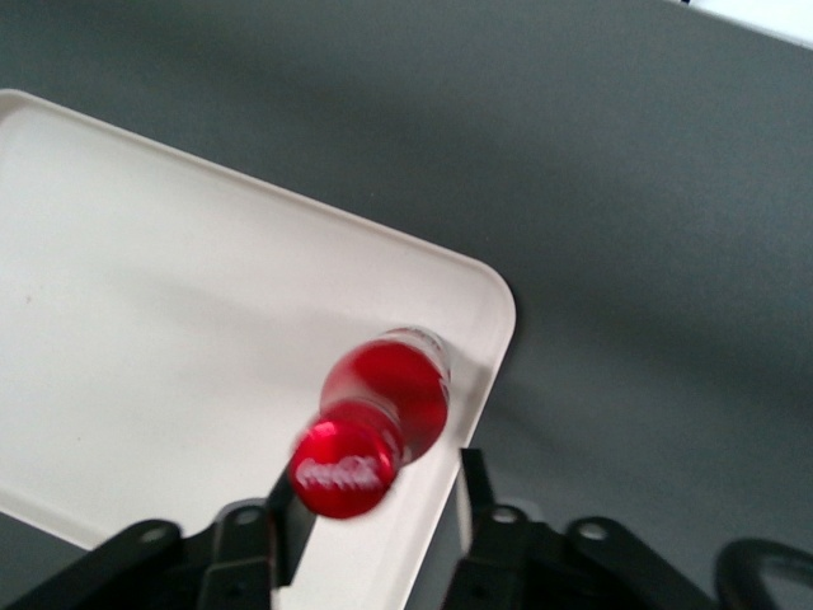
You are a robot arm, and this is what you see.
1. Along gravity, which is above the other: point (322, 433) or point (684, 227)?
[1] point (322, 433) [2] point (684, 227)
1
